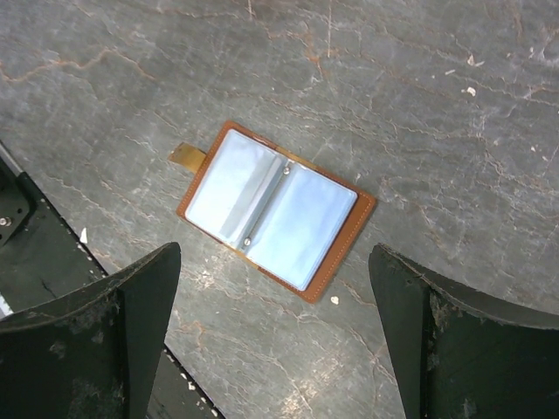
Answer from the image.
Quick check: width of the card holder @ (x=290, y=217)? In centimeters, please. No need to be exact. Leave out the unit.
10
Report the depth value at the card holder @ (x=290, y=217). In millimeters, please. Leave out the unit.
295
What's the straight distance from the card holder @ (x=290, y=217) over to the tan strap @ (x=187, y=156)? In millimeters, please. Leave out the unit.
120
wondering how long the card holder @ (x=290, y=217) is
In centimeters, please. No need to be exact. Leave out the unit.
19
